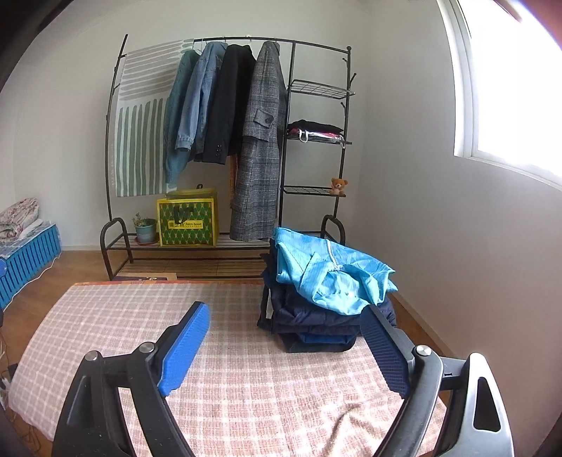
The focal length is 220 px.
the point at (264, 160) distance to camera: 38.3 inches
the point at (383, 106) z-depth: 48.0 inches
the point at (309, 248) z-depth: 22.3 inches
